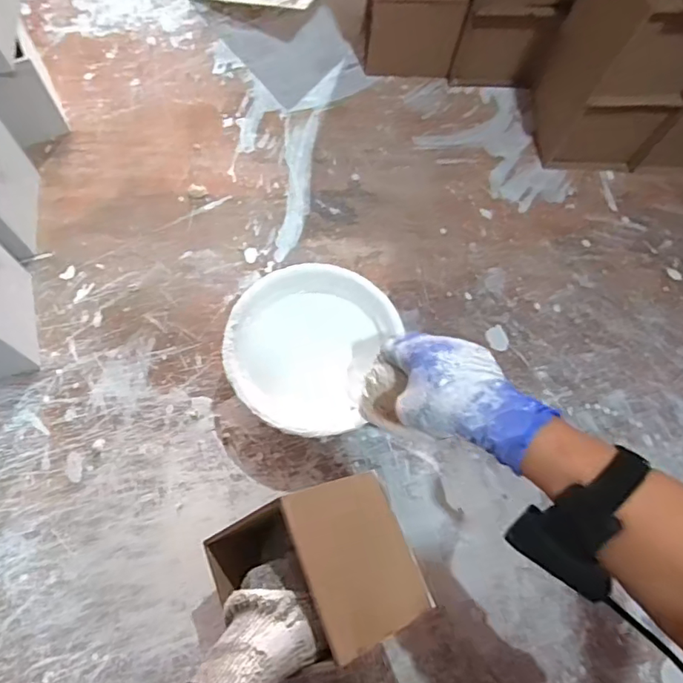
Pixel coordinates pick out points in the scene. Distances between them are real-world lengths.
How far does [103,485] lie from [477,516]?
0.362 m

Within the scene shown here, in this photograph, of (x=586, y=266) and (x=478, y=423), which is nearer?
(x=478, y=423)

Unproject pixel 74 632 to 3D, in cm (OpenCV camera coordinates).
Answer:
(-23.5, 25.6, 46.3)

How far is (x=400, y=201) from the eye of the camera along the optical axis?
2.174 ft

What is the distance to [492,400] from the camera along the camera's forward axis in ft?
1.257

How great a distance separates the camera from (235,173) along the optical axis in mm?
654

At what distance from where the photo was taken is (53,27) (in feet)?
2.344

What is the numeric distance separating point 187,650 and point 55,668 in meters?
0.113

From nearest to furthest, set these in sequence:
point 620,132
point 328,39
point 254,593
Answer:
1. point 254,593
2. point 620,132
3. point 328,39

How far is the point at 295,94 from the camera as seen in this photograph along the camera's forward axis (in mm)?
705

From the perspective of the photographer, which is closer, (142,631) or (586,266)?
(142,631)

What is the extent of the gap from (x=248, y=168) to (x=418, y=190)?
0.690ft

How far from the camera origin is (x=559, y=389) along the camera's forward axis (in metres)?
0.587

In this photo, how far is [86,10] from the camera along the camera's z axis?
2.396ft

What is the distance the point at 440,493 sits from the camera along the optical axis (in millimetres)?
538

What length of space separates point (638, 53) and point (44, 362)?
66.7cm

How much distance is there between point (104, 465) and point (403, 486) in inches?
11.54

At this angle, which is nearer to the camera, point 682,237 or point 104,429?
point 104,429

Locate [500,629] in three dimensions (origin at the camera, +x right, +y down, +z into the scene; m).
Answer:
(0.143, 0.259, 0.494)

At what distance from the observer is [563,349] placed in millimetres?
607

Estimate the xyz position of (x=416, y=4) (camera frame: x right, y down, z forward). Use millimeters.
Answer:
(86, -394, 643)

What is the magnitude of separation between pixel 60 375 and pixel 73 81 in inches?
15.60

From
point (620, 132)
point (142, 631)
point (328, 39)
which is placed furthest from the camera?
point (328, 39)
